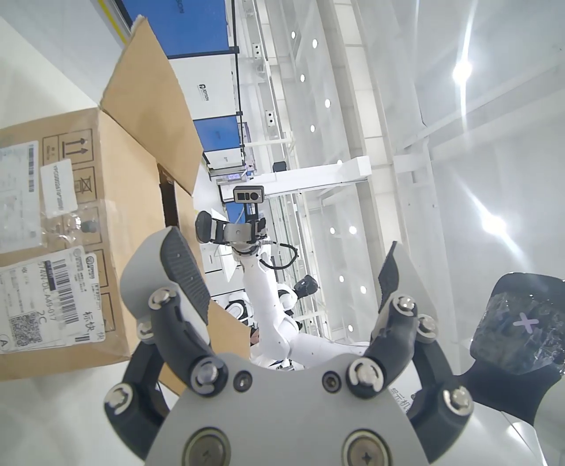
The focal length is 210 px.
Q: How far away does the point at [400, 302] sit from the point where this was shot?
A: 0.077 m.
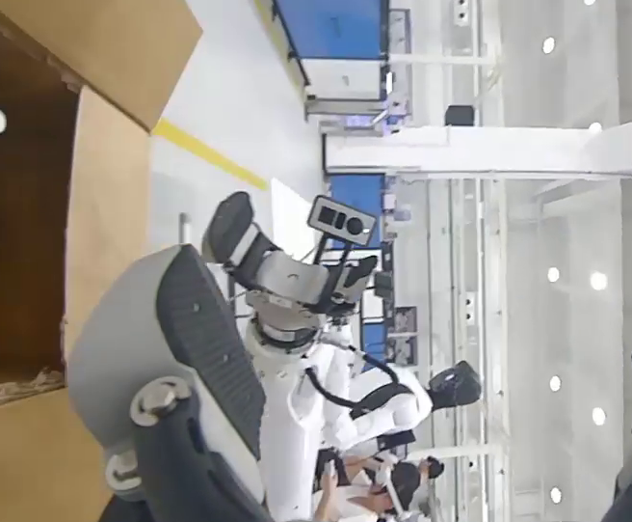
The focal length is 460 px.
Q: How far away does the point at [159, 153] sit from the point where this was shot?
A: 2.438 m.
